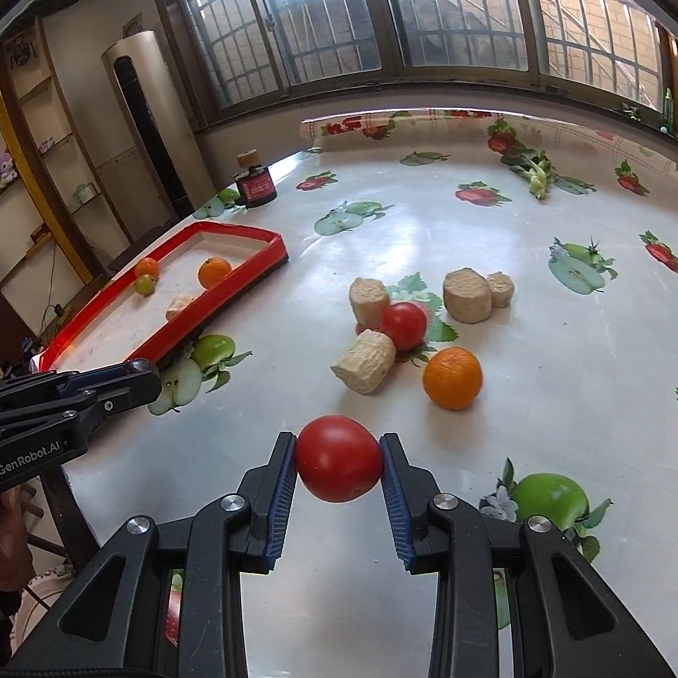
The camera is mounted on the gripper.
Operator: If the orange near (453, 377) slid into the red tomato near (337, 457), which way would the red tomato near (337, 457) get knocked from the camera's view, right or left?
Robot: Left.
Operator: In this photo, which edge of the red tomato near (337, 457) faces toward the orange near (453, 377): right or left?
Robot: Right.
